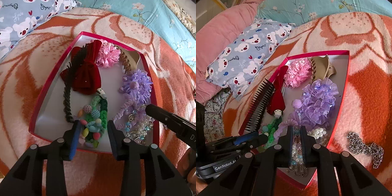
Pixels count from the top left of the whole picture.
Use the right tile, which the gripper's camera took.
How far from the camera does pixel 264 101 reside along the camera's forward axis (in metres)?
0.241

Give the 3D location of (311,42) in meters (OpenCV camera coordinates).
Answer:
(0.072, -0.226, 0.335)

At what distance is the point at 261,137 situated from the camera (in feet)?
0.498

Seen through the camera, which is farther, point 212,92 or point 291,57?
point 212,92

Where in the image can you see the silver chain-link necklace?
(364, 146)

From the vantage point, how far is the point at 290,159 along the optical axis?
0.219ft

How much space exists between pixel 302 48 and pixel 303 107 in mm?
294

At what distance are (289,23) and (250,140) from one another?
2.159ft

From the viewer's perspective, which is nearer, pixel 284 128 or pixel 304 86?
pixel 284 128

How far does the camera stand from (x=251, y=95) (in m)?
0.353

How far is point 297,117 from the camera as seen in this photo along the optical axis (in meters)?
0.150

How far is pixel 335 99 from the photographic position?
0.452 ft

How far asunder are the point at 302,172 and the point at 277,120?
11.6 cm

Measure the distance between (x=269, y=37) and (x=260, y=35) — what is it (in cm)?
4.9

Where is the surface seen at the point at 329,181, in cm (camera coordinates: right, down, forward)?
(2.1, 5.0, 3.7)

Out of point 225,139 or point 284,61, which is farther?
point 284,61

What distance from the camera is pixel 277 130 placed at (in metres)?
0.158

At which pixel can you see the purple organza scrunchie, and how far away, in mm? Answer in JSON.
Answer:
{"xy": [318, 101], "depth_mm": 147}

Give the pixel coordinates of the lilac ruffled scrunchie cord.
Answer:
[283,126]

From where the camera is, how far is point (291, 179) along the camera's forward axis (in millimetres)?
99
